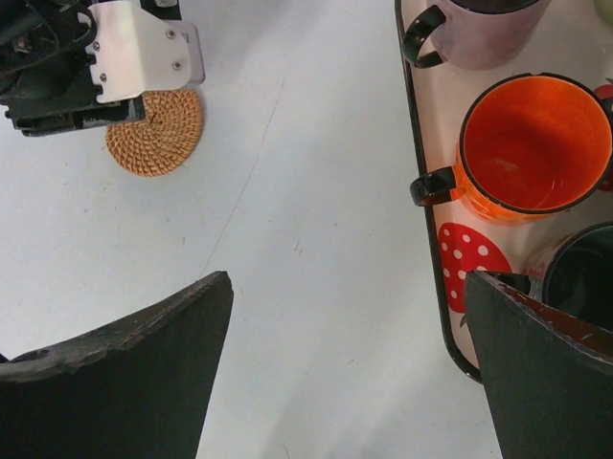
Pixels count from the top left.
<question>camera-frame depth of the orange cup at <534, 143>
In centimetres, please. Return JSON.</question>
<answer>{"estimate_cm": 29.8}</answer>
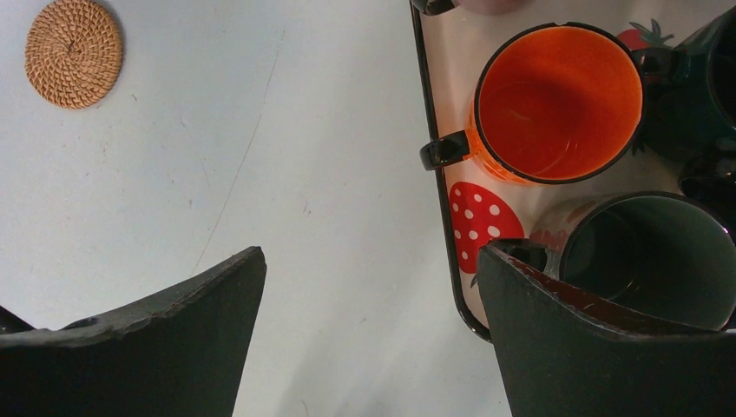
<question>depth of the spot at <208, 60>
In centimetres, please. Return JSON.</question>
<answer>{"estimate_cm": 32.2}</answer>
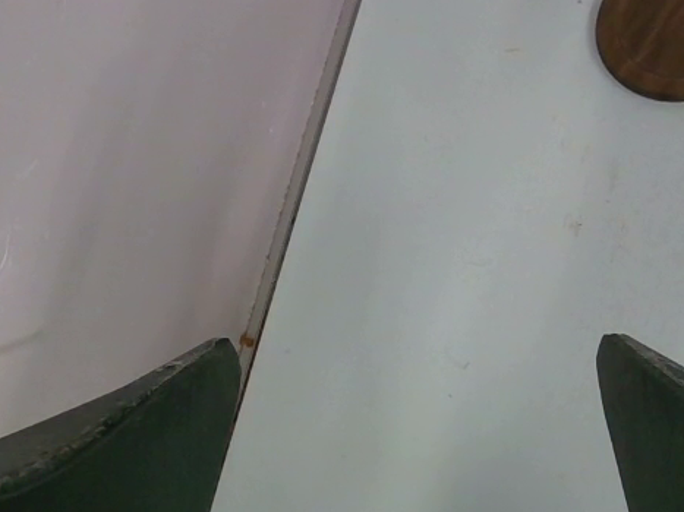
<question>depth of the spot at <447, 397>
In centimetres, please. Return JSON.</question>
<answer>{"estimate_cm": 32.6}</answer>
